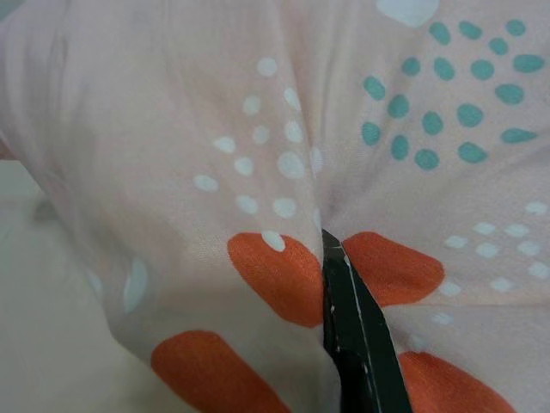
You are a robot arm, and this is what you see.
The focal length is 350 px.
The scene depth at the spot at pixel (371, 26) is 4 inches.
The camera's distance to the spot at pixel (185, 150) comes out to 3 inches.
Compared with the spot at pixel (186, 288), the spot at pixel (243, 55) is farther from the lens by 1 inch.
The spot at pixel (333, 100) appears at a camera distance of 4 inches.
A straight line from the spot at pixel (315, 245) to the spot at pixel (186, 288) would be 1 inch long.
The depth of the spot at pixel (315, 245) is 3 inches.
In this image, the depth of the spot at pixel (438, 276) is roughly 4 inches.
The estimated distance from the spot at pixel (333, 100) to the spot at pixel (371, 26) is 1 inch.
